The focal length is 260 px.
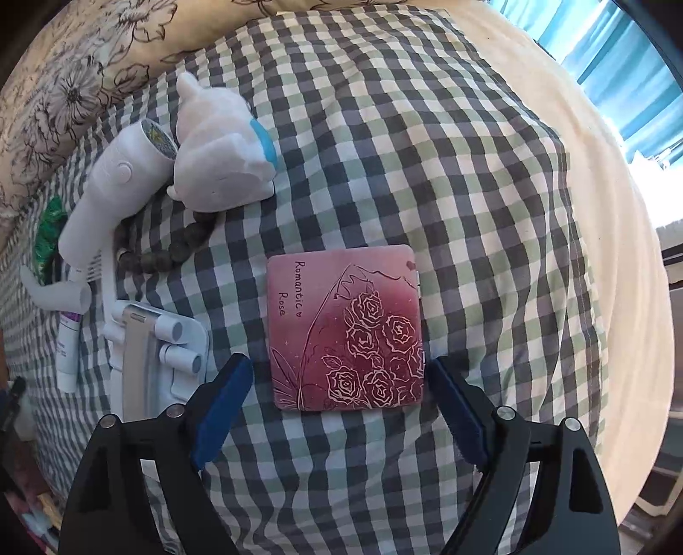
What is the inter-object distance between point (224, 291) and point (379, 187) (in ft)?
0.292

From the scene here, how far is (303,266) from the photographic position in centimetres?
10.9

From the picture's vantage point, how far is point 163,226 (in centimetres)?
12.3

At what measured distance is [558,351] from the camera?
0.099 meters

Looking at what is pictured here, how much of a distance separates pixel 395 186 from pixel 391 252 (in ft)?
0.114

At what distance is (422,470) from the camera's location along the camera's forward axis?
0.333 ft

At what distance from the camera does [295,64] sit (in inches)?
5.07

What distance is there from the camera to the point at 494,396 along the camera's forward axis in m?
0.103

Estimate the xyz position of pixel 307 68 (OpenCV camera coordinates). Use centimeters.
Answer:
(-2.2, -14.4, 13.0)

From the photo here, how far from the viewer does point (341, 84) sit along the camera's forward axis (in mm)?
126

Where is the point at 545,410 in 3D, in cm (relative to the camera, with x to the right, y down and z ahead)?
(11.1, 6.8, 9.8)

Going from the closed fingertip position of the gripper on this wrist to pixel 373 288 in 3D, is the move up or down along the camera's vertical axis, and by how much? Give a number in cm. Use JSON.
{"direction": "up", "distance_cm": 3.5}

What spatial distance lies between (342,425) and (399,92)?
0.184 metres

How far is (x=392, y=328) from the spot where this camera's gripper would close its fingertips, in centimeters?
3.7

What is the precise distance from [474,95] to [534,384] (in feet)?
0.581

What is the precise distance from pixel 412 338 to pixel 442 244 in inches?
1.73

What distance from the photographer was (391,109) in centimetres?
12.1

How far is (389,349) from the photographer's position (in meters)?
0.103

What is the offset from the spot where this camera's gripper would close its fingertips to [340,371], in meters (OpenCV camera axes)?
(-0.002, -0.001, -0.026)

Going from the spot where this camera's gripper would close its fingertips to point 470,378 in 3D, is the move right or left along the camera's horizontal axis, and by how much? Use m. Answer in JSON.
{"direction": "right", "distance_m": 0.059}

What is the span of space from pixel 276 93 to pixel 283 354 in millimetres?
152

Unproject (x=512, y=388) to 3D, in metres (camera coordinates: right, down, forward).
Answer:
(0.085, 0.052, 0.103)
